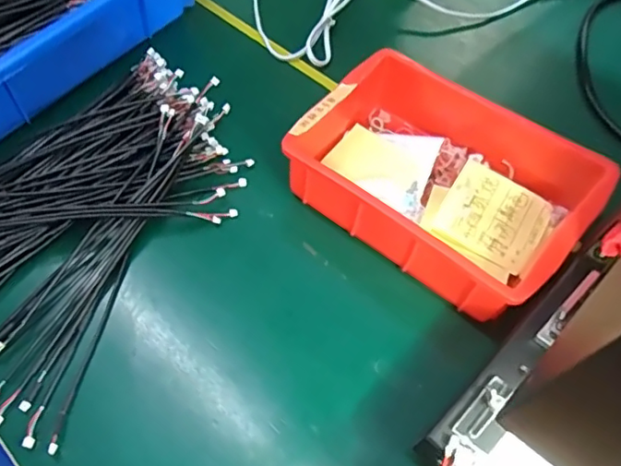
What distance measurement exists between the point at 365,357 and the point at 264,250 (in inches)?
4.57

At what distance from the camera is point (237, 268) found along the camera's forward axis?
0.421 m

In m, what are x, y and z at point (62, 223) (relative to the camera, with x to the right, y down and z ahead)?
(-0.207, -0.008, 0.422)

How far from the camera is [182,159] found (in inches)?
17.64

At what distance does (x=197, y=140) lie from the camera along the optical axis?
17.91 inches

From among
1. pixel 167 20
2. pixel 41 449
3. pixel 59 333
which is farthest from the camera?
pixel 167 20

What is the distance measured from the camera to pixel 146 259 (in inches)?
16.47

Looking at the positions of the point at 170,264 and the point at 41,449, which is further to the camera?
the point at 170,264

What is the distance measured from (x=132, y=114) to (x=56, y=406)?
25.8 centimetres

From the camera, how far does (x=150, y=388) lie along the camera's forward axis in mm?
362

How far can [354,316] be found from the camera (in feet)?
1.316

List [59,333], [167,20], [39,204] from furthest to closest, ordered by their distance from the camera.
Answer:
[167,20] → [39,204] → [59,333]

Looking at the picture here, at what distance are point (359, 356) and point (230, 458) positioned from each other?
0.372 ft

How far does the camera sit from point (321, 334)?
0.392 m

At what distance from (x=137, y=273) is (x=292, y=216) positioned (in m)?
0.136

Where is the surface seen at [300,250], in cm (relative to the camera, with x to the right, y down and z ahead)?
(-1.0, 1.4, 43.0)

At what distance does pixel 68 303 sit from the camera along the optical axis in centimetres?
39.3

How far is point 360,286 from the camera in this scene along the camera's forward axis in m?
0.415

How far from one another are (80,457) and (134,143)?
26.2cm

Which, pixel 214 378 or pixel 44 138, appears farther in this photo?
pixel 44 138

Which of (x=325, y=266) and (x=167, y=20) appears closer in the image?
(x=325, y=266)

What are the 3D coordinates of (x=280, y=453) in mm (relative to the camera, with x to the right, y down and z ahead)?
(-20, 144, 342)

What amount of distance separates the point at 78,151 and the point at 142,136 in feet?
0.188
